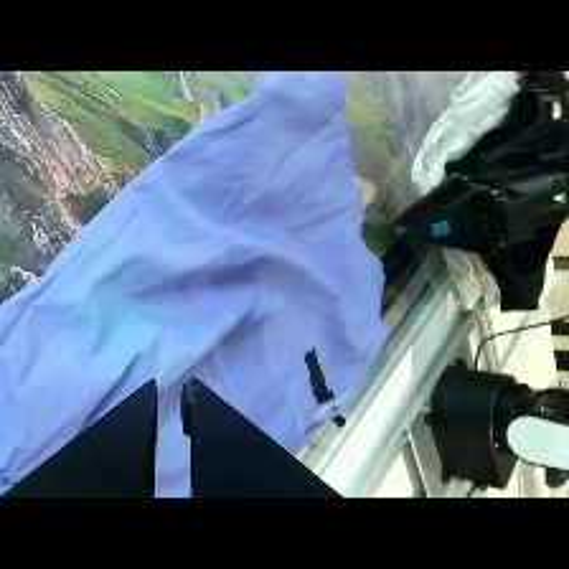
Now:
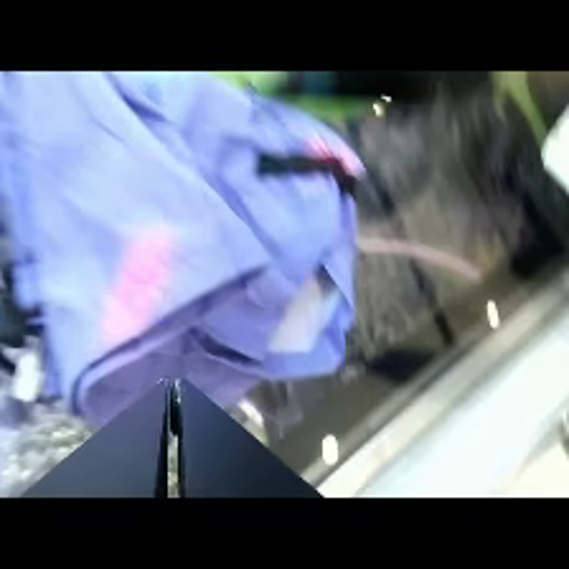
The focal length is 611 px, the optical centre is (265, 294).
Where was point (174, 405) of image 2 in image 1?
on the gripper
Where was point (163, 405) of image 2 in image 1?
on the gripper
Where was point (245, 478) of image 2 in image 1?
on the gripper
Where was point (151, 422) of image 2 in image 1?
on the gripper
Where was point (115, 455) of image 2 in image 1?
on the gripper
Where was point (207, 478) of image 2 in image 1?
on the gripper
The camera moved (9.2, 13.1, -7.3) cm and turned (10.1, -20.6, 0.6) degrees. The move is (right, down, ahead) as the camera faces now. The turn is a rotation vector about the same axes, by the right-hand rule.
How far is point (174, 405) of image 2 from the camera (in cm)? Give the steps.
Same point in image 1: it moves with the camera, so can't triangulate
Depth ~ 14.3 cm
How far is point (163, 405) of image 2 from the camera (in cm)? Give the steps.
Same point in image 1: it moves with the camera, so can't triangulate
Depth ~ 14.2 cm
